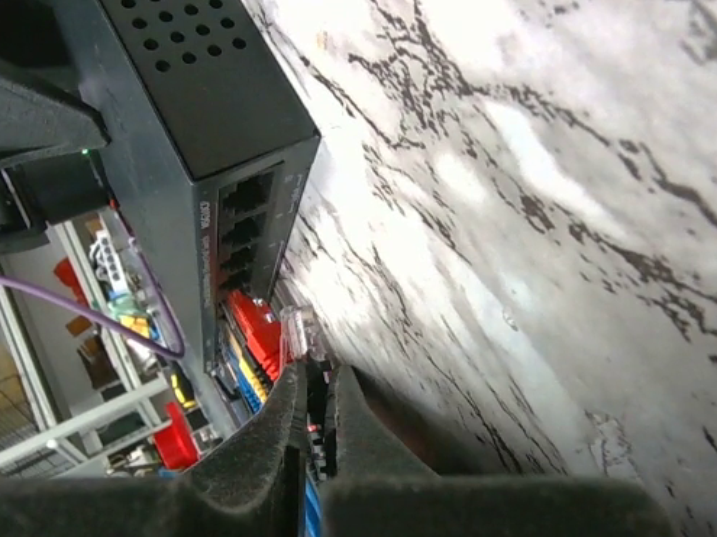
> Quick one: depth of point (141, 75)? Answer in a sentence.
The depth is 10 centimeters.
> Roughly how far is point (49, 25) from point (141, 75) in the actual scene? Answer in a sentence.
It comes to 13 centimeters.
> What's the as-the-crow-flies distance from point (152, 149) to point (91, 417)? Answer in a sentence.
They're about 226 centimeters apart.
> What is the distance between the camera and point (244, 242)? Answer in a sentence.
Its depth is about 13 centimeters.
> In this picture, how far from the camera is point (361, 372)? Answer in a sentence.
The depth is 14 centimeters.
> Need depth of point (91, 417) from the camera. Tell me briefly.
Around 208 centimeters.
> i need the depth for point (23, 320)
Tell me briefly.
Approximately 230 centimeters.
